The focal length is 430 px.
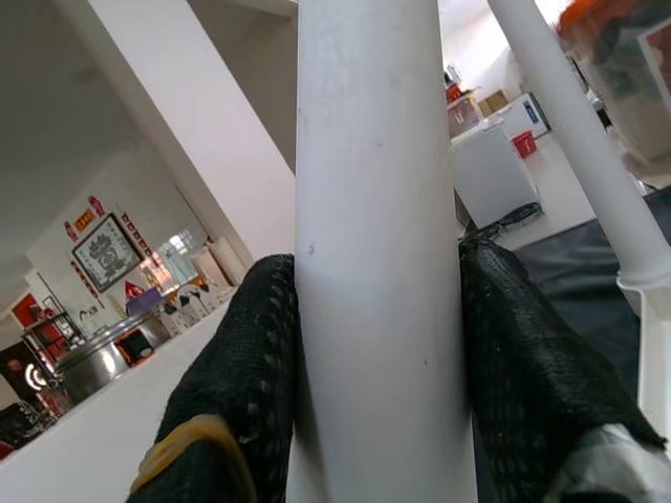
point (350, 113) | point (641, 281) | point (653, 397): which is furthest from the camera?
point (641, 281)

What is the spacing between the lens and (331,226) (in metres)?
0.078

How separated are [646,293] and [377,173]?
341 mm

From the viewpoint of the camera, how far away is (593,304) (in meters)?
0.396

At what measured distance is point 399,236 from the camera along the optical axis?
0.075 metres

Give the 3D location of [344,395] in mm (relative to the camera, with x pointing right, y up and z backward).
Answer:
(1, -27, -74)

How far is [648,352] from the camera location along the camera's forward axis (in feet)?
0.916

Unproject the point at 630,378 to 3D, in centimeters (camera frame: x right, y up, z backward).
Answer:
(20.3, -9.4, -29.2)

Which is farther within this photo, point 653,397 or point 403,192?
point 653,397

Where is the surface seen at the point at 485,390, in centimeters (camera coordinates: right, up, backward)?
(2.5, -2.4, -7.0)

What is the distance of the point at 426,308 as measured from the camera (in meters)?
0.075

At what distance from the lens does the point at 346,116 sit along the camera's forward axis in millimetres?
79

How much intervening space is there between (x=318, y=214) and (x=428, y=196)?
0.068 ft

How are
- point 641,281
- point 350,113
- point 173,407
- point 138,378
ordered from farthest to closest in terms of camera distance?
1. point 138,378
2. point 641,281
3. point 350,113
4. point 173,407

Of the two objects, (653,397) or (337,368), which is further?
(653,397)

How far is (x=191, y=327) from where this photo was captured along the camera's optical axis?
3.416 feet

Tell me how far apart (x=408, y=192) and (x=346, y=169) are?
1.2cm

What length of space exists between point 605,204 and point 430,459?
33.5cm

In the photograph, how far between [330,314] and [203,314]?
1.056m

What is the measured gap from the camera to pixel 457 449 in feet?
0.252

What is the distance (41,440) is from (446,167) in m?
0.998

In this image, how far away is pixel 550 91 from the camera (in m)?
0.321

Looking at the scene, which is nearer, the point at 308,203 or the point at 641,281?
the point at 308,203
